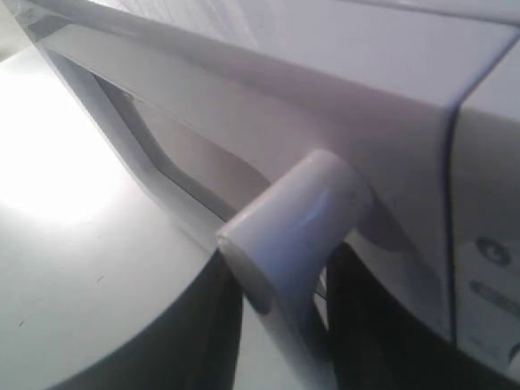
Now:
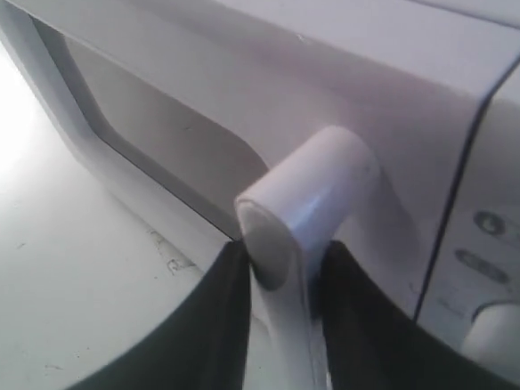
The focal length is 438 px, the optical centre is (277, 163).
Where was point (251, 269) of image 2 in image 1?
moved
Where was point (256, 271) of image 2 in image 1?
moved
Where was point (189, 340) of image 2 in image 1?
on the gripper
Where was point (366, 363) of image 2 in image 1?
on the gripper
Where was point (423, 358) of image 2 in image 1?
on the gripper
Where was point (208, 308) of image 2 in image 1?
on the gripper
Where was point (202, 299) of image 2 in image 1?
on the gripper
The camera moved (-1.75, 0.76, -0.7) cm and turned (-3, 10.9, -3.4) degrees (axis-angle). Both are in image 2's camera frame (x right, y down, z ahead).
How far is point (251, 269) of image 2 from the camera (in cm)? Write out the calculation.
In image 1: it moved, so can't triangulate
Depth by eye: about 11.7 cm
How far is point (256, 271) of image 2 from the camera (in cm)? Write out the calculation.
In image 1: it moved, so can't triangulate
Depth by eye: about 11.6 cm
